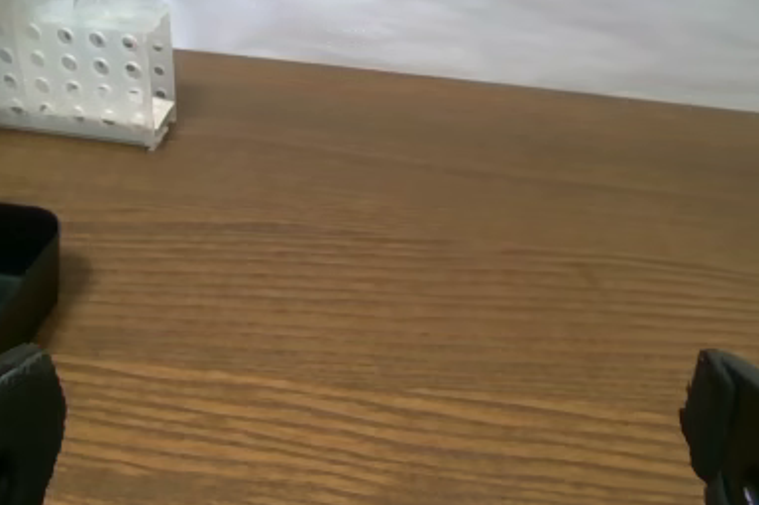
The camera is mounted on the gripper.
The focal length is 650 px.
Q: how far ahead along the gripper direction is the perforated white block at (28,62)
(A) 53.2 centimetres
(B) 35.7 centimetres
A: (B)
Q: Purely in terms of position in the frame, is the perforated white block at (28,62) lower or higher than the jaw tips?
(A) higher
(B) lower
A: (A)
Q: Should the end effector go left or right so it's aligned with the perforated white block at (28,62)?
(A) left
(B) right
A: (A)
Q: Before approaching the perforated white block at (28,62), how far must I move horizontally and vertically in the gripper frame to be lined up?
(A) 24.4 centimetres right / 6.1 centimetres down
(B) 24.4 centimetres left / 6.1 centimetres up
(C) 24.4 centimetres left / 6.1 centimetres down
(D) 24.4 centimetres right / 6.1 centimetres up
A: (C)
